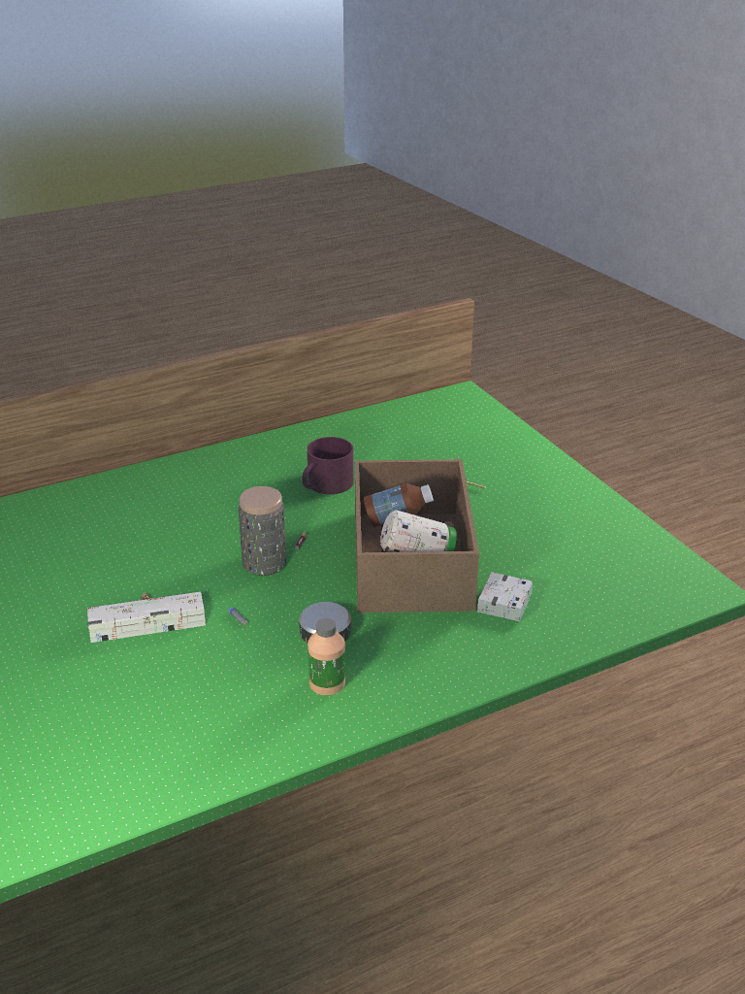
From this vantage point, how far off is the box seen at (145, 616), in meters? Answer in a sentence.
The estimated depth of the box seen at (145, 616) from the camera is 1.86 meters.
Looking at this photo, what's the depth of the point at (305, 355), in meters? Answer in a sentence.
The camera sees the point at (305, 355) at a depth of 2.43 meters.
So how far away from us is the mug seen at (329, 466) in this picture, in meters? Answer in a sentence.
From where the picture was taken, the mug seen at (329, 466) is about 2.20 meters away.
